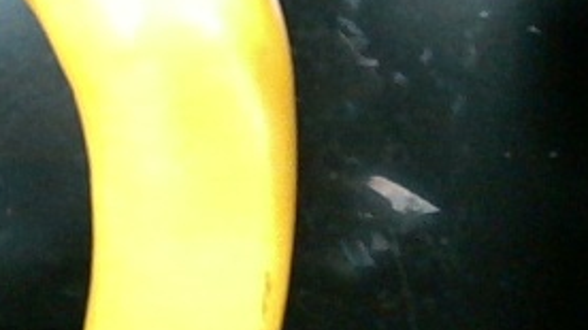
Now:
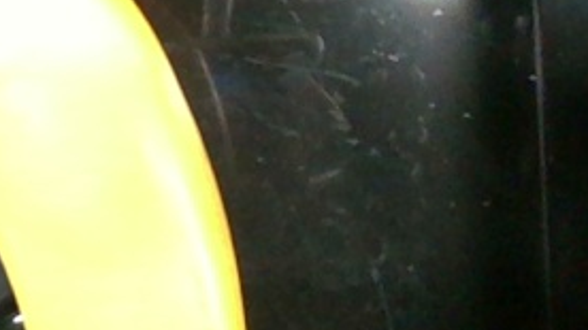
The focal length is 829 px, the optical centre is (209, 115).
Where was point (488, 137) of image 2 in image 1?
[562, 60]
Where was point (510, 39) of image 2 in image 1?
out of view
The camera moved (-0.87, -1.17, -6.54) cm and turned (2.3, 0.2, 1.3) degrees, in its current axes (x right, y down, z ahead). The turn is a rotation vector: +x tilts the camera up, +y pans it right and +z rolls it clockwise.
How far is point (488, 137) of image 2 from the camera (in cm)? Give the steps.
Same point in image 1: (562, 60)
Lens distortion: small
Without the rotation = (562, 60) rotated by (-2.3, -0.2, -1.3) degrees = (557, 85)
Disparity in x = 557 - 488 = 69 px
Pixels from centre = 557 - 209 = 348 px
Depth = (focal length * move right - pixels from centre * move ahead) / disparity = (829 * (-0.87) - 348 * (-6.54)) / 69 = (-721.23 - (-2275.92)) / 69 = 1554.69 / 69 = 22.5 cm
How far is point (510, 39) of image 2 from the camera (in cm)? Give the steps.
Same point in image 1: out of view, so can't triangulate
Depth ≈ 22.1 cm
